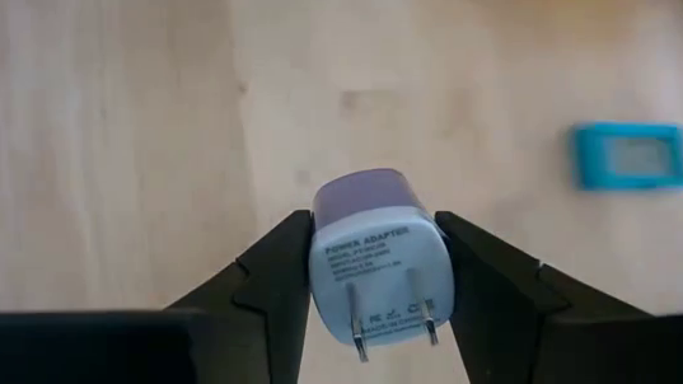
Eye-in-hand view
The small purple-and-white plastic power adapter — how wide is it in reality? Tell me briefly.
0.029 m or so.

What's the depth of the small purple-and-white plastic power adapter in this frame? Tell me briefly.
Close to 0.084 m.

